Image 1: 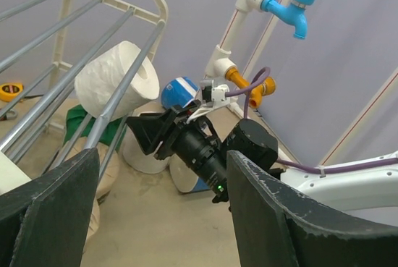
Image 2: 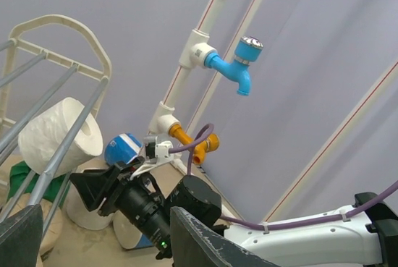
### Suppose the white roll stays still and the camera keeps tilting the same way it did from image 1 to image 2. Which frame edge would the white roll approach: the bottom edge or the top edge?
The bottom edge

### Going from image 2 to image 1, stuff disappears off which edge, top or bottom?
Top

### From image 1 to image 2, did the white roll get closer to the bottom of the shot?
Yes

